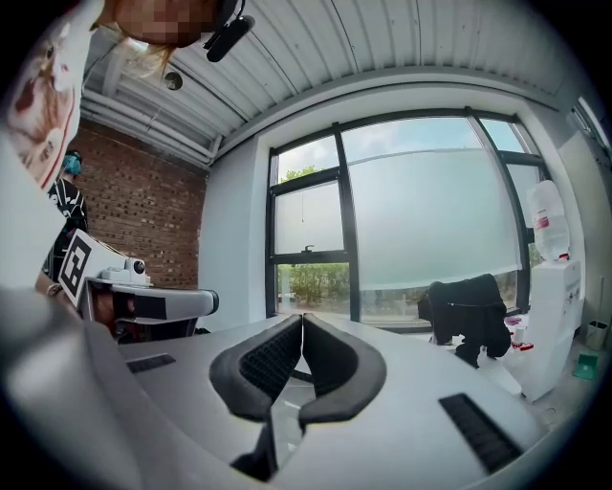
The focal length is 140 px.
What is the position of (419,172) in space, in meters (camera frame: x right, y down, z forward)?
(1.098, -0.664, 1.094)

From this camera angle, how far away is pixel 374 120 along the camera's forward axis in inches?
49.93

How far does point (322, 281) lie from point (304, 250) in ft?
1.179

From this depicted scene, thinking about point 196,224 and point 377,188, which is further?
point 196,224

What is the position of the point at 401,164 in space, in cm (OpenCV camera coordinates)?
(95.5, -77.1, 117.6)

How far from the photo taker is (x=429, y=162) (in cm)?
105.0

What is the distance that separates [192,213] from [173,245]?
53.7 centimetres

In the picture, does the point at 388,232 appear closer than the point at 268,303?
Yes

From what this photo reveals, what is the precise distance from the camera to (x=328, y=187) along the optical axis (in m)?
1.425

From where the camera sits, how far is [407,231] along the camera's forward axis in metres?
1.101

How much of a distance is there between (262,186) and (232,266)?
978 millimetres

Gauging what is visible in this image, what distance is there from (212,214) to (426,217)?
95.91 inches

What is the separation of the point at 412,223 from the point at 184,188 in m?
2.806

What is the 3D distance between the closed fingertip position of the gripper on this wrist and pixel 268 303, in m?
1.554

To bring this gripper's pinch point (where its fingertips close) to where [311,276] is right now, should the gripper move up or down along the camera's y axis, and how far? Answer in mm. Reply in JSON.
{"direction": "down", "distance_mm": 288}

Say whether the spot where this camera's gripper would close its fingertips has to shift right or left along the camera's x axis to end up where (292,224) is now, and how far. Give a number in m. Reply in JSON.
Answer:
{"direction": "left", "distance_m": 0.129}

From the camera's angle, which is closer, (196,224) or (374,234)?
(374,234)

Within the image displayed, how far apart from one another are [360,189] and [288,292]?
1302 mm

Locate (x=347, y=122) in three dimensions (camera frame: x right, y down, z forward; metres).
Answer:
(0.511, -1.432, 1.397)

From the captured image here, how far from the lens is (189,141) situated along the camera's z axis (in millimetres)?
1410

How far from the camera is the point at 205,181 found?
6.423ft

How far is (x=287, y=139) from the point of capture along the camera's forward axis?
5.485 feet

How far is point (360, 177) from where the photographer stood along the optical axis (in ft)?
4.377

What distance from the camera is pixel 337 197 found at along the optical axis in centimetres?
137.1

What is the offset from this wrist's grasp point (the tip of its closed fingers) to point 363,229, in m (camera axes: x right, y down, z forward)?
(0.548, -0.170, 1.159)
